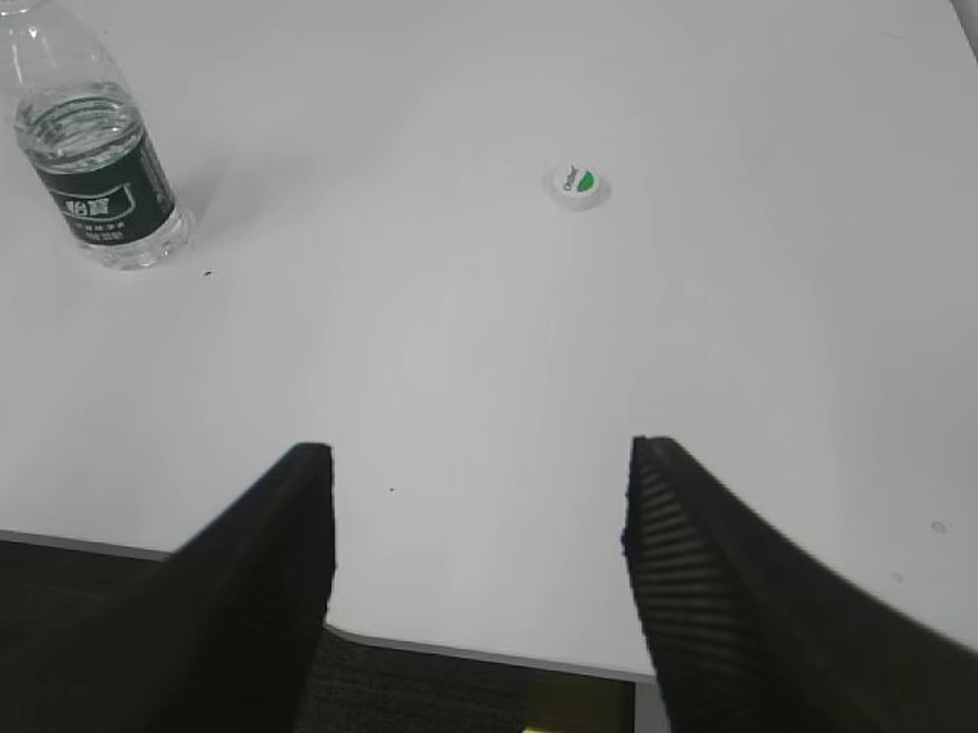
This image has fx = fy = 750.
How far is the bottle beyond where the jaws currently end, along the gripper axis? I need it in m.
Looks like 0.277 m.

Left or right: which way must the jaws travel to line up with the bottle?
Left!

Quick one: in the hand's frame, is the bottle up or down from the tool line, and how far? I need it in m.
Approximately 0.010 m up.

